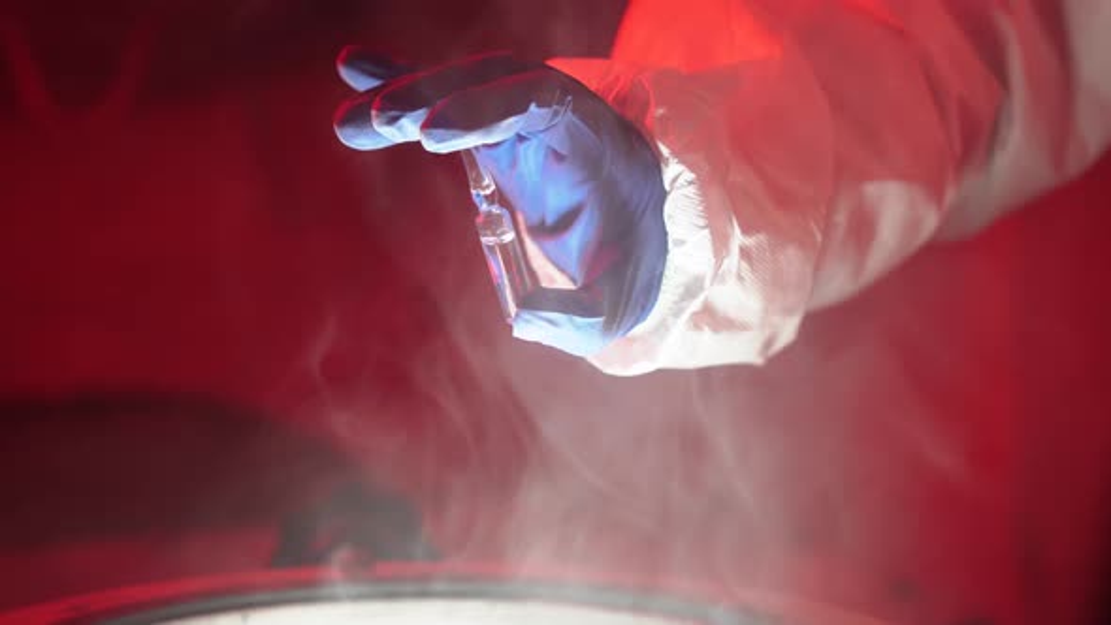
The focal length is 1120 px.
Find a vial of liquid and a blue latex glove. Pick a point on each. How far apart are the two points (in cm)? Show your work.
Vial of liquid: at (498, 240), depth ~ 42.0 cm
Blue latex glove: at (535, 179), depth ~ 45.4 cm
Offset across the image ~ 3.0 cm
Depth offset = 45.4 - 42.0 = 3.4 cm
Total distance = sqrt(offset across the image**2 + depth offset**2) = sqrt(3.0**2 + 3.4**2) = 4.5 cm
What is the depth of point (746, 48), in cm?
46.9
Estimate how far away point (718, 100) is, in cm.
43.9
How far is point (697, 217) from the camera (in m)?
0.425
